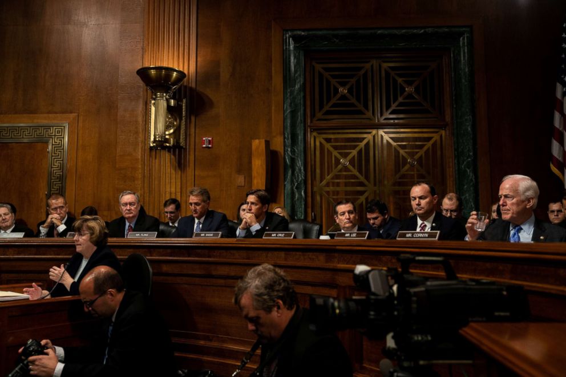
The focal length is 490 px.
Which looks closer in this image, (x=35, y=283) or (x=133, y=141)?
(x=35, y=283)

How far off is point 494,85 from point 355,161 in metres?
1.84

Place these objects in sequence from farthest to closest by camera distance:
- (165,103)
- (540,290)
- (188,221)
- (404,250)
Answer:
(165,103)
(188,221)
(404,250)
(540,290)

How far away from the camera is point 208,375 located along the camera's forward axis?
88.8 inches

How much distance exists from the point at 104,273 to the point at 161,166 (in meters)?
3.61

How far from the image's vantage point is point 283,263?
9.62 feet

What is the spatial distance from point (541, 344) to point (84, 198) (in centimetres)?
580

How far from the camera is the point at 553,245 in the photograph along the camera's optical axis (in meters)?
1.56

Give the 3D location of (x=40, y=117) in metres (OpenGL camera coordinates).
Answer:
(-3.04, 0.89, -6.10)

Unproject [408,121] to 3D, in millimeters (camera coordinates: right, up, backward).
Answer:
(1505, 802, -5848)

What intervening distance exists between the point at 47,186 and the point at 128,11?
243cm

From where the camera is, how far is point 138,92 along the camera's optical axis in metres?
6.04

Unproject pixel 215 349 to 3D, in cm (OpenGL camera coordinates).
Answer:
(-42, -102, -308)

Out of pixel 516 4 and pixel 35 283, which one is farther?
pixel 516 4

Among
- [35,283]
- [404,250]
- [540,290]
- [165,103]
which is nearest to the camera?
[540,290]

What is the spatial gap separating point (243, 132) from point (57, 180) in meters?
2.40

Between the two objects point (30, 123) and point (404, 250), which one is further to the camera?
point (30, 123)

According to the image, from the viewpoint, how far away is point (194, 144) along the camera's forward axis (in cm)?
591

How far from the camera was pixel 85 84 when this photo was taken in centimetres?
613

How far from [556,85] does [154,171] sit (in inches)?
187

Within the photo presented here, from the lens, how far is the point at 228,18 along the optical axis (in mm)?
6016

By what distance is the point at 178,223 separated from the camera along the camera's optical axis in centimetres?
465

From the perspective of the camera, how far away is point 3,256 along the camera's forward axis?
3643 millimetres
